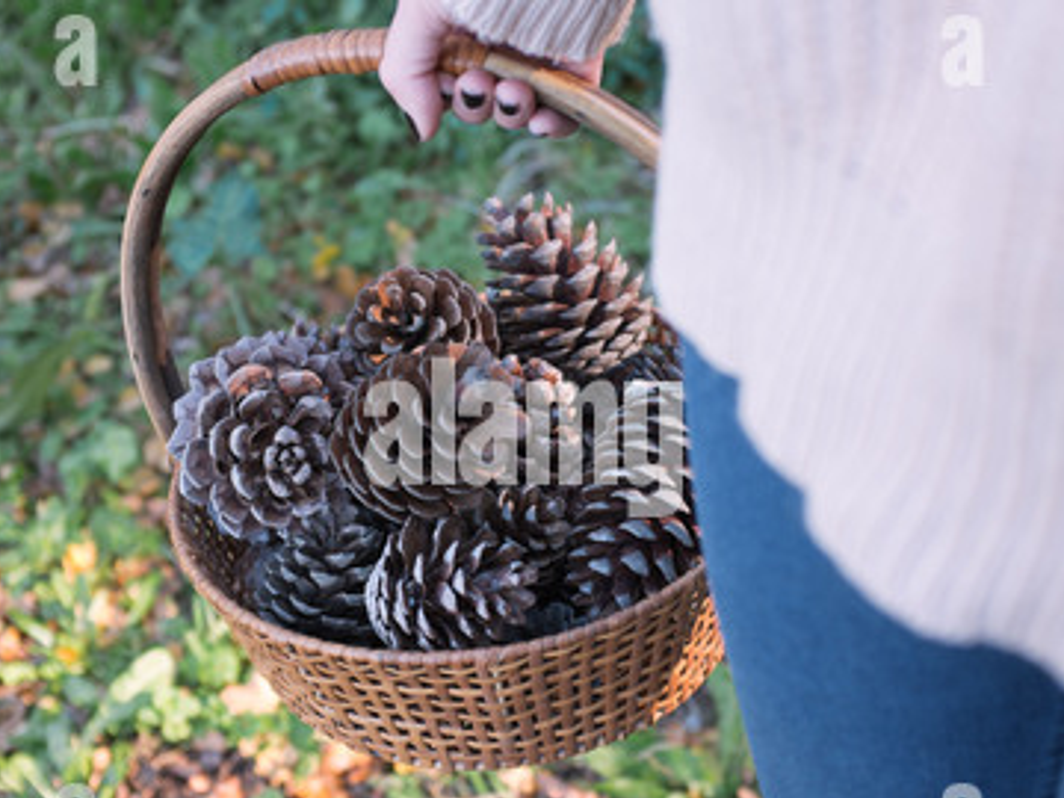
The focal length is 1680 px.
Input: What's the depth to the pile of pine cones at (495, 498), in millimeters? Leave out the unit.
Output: 842
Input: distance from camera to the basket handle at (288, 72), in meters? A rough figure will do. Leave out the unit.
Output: 0.80
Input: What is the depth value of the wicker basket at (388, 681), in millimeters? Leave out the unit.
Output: 801
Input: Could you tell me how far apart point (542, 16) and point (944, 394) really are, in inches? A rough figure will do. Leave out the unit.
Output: 11
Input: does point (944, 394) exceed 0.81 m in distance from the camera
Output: No
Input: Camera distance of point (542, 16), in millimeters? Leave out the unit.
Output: 732
